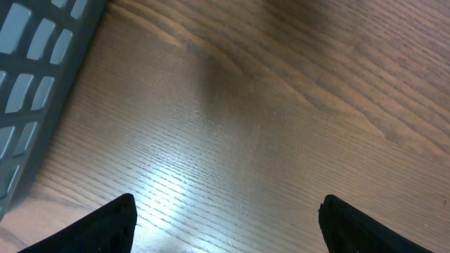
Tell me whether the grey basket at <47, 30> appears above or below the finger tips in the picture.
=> above
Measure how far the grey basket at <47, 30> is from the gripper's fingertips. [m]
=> 0.153 meters
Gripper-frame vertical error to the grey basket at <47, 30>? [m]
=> up: 0.064 meters
